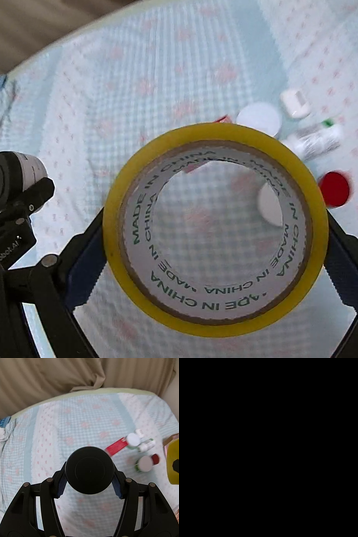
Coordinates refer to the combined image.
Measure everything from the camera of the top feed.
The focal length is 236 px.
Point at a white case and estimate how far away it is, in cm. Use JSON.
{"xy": [295, 102], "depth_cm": 37.9}
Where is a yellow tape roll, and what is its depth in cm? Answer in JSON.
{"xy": [136, 274], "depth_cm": 8.9}
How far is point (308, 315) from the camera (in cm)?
26.4
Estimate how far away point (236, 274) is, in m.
0.31
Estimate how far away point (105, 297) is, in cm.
33.1
